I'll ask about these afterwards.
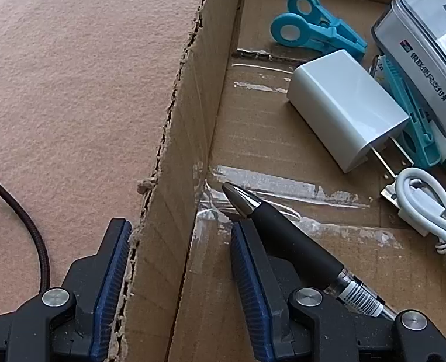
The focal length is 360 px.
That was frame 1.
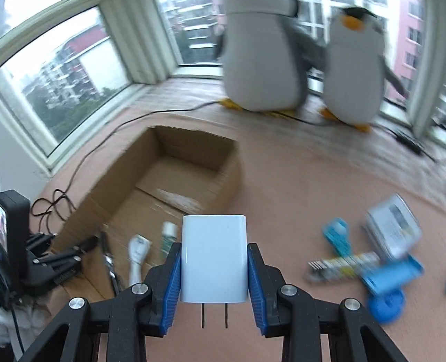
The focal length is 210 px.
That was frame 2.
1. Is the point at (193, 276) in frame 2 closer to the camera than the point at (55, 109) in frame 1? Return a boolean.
True
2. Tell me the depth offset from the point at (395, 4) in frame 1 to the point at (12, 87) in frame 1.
~3.8 centimetres
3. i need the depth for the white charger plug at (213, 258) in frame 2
~10.3 centimetres
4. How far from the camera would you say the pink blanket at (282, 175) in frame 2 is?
~29.6 centimetres
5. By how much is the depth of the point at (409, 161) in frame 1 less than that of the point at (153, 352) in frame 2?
2.4 centimetres
